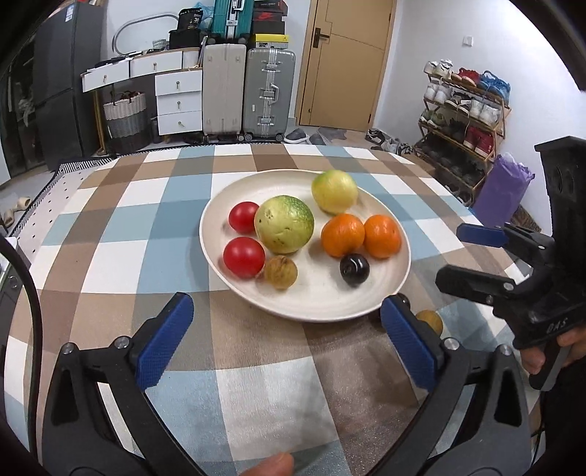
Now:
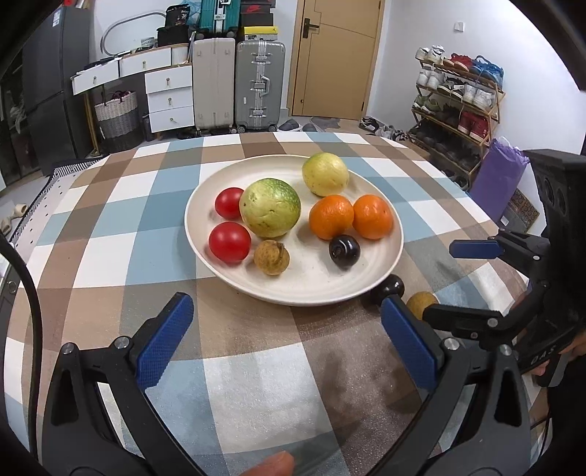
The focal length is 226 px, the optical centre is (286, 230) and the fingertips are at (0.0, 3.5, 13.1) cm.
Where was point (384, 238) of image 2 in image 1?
[392, 257]
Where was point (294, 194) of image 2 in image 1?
[309, 212]
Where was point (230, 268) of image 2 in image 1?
[243, 282]
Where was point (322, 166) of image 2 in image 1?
[334, 183]
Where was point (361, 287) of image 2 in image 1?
[370, 305]
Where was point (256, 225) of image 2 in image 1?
[271, 241]
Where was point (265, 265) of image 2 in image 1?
[275, 279]
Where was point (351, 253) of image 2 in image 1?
[361, 271]
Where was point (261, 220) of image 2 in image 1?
[276, 237]
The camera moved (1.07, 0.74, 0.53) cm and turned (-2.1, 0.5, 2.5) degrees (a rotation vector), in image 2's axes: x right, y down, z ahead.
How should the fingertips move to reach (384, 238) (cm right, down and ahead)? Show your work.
In image 1: (392, 257)
Lens distortion: small
With the camera's turn undone = (392, 257) rotated by (2.1, -0.5, -2.5) degrees = (390, 244)
Shift in x = 390 - 384 = 6 px, too small to triangulate
Depth ~ 22.0 cm
Right of the camera ~ 10.2 cm
Down from the camera ~ 0.9 cm
From the fingertips = (right, down, depth) - fingertips = (10.2, 0.9, 22.0) - (0.0, 3.5, 13.1) = (10.2, -2.6, 8.9) cm
Between the fingers? no
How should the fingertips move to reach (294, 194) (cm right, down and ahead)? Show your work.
In image 1: (309, 212)
Lens distortion: small
With the camera's turn undone = (309, 212) rotated by (2.1, -0.5, -2.5) degrees = (306, 203)
Shift in x = 306 - 294 = 12 px
Pixels from centre = 306 - 286 = 20 px
Depth = (focal length * move right - pixels from centre * move ahead) / shift = (226 * 1.07 - 20 * 0.53) / 12 = (241.82 - 10.6) / 12 = 231.22 / 12 = 19.3 cm
Right of the camera = (x - centre x) * depth / focal length = (294 - 286) * 19.3 / 226 = 0.7 cm
Down from the camera = (y - centre y) * depth / focal length = (194 - 230) * 19.3 / 226 = -3.1 cm
From the fingertips = (right, down, depth) - fingertips = (0.7, -3.1, 19.3) - (0.0, 3.5, 13.1) = (0.7, -6.6, 6.2) cm
Between the fingers? no
